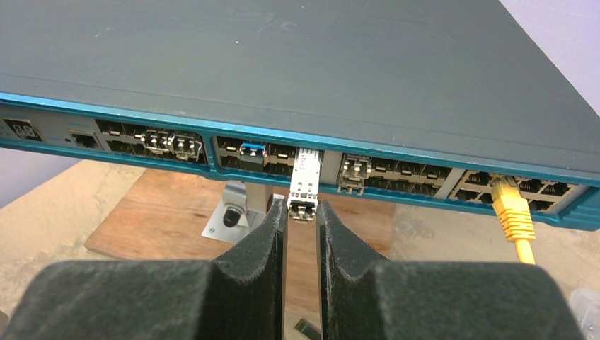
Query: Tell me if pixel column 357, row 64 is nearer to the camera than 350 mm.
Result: yep
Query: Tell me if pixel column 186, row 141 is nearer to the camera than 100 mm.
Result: nope
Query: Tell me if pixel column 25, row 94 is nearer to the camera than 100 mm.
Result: nope
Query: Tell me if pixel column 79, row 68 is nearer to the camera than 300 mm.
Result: yep
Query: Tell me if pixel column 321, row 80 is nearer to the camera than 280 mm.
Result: yep
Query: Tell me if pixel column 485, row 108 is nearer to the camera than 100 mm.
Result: nope
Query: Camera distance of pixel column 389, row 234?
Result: roughly 443 mm
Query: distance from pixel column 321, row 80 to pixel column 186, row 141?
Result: roughly 88 mm
